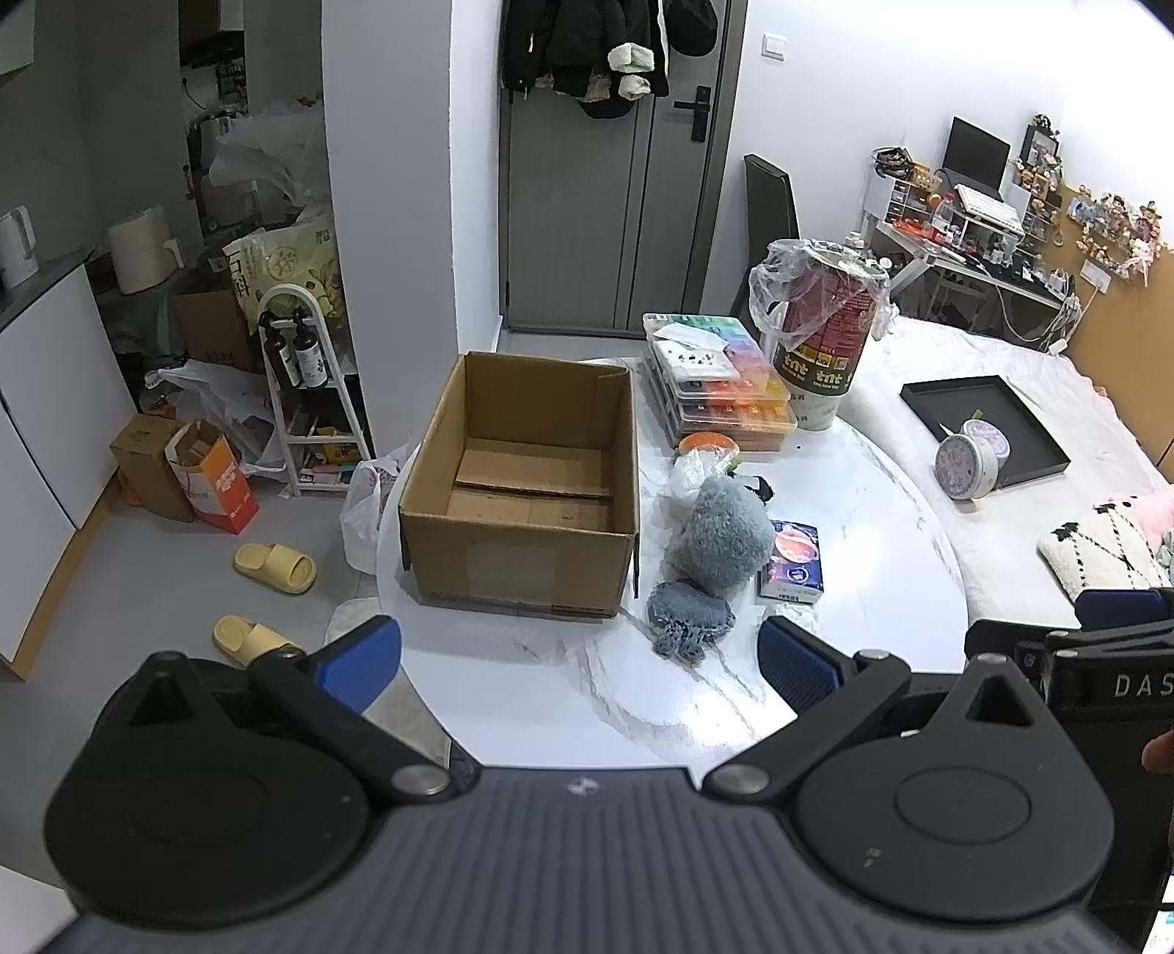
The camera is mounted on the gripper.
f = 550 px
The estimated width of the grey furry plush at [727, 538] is 6.8 cm.
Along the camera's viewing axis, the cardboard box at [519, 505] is 47.9 cm out.
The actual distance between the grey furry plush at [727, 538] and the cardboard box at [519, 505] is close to 18.7 cm.
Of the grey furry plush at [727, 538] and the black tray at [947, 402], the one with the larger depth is the black tray.
